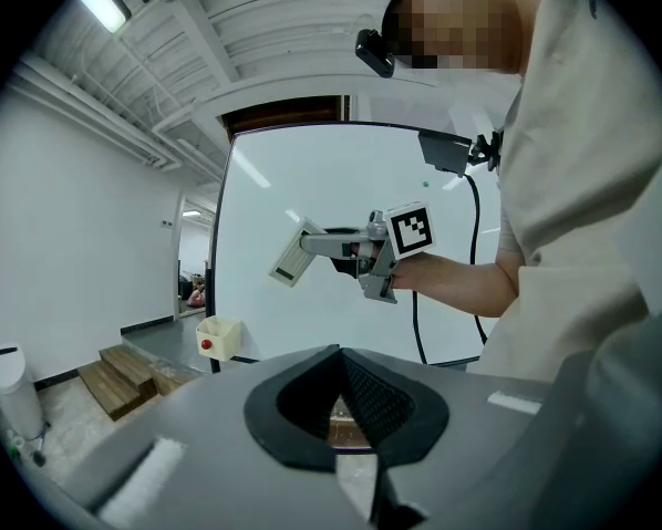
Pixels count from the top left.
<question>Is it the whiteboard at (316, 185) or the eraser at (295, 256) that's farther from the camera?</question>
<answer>The whiteboard, I'd say.</answer>
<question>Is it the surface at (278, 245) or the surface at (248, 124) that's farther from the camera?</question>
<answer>The surface at (248, 124), I'd say.</answer>
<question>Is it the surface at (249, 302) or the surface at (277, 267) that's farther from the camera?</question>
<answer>The surface at (249, 302), I'd say.</answer>
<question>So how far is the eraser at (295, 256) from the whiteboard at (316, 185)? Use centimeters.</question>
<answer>37.2 cm or so.</answer>
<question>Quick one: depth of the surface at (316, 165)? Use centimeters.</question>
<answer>53.0 cm.</answer>
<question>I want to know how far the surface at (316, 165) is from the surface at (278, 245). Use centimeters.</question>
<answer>Looks like 30.4 cm.</answer>
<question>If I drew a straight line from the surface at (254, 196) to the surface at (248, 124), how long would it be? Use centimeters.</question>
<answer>I'd say 165.7 cm.</answer>
